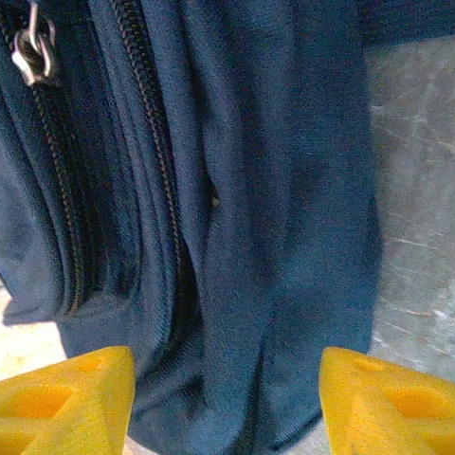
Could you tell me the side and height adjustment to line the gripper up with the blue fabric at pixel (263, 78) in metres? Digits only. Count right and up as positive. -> (0.009, 0.065)
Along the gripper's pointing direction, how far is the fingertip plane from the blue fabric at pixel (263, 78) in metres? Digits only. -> 0.036
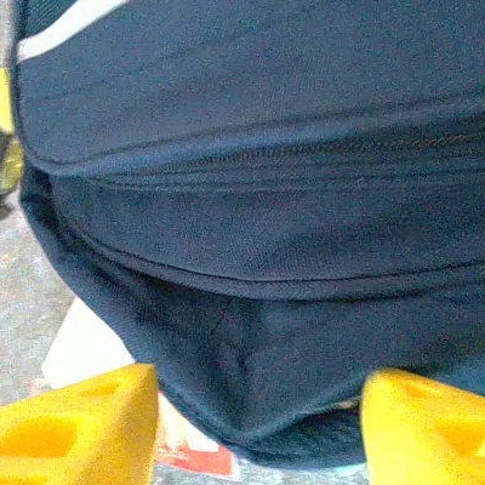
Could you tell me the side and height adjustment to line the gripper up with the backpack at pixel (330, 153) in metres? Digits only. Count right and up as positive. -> (0.014, 0.040)
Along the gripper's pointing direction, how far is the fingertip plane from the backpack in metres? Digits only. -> 0.025
